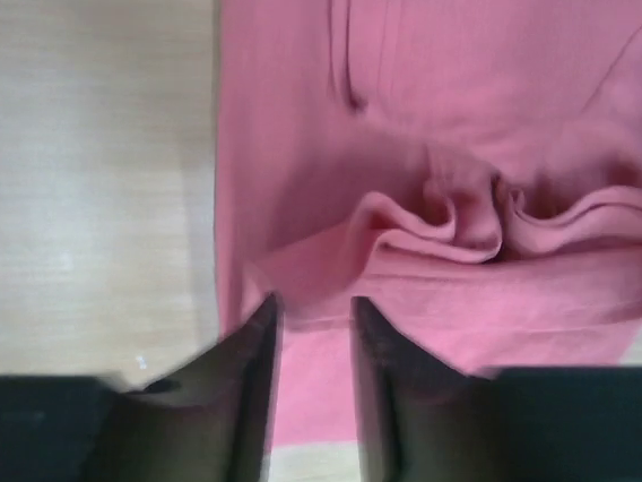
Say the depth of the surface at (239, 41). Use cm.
17.7 centimeters

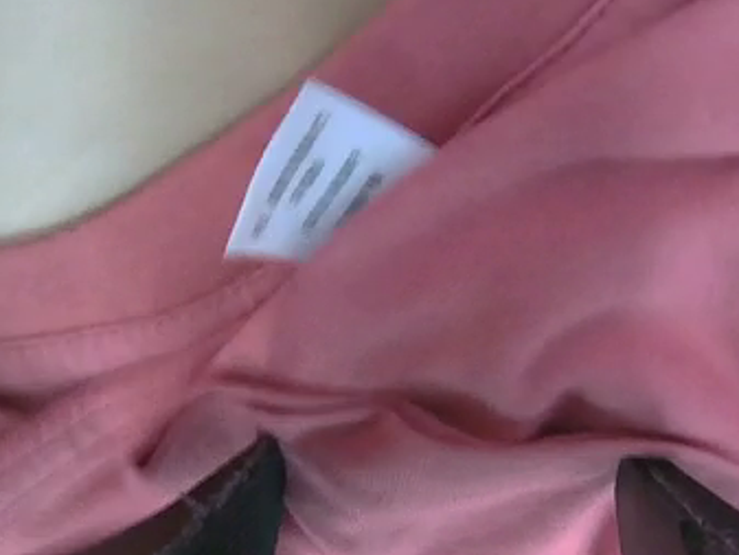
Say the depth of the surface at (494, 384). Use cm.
13.2 centimeters

